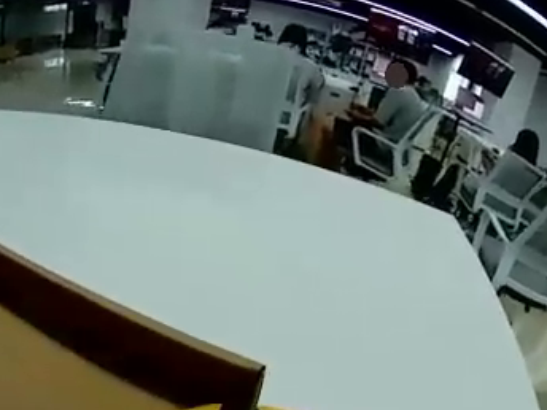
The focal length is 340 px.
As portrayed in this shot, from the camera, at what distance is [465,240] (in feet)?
2.12

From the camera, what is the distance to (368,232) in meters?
0.54

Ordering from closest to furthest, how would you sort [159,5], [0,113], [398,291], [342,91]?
[398,291]
[0,113]
[342,91]
[159,5]

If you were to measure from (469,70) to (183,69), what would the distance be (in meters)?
2.82

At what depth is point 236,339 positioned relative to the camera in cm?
29.7

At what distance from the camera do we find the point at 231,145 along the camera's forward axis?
0.74 meters

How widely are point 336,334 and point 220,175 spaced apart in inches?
14.05

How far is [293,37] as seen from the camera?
2400 millimetres

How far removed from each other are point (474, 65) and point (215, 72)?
2800mm

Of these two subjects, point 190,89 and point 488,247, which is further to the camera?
point 488,247

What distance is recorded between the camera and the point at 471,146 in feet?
9.79

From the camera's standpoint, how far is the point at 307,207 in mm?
565

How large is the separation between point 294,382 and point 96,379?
0.20 meters

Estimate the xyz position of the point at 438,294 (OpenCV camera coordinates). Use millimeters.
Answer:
(250, 123, 446)

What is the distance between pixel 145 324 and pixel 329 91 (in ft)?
9.12

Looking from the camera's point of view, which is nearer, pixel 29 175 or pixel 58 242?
pixel 58 242

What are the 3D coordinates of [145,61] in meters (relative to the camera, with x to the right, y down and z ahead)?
(-0.315, -0.389, 0.774)

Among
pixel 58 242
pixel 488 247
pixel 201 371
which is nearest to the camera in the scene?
pixel 201 371

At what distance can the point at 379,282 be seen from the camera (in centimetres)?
43.4

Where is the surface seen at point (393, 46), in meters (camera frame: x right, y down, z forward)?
(1.129, -1.472, 2.701)

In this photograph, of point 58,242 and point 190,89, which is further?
point 190,89

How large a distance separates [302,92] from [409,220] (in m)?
1.97

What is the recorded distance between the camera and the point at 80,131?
0.66 meters
